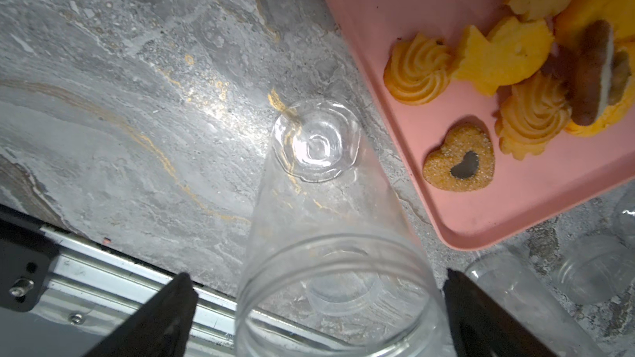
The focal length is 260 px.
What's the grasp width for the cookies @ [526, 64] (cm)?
3.2cm
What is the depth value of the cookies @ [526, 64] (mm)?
148mm
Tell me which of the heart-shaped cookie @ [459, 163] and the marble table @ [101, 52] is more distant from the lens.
the heart-shaped cookie
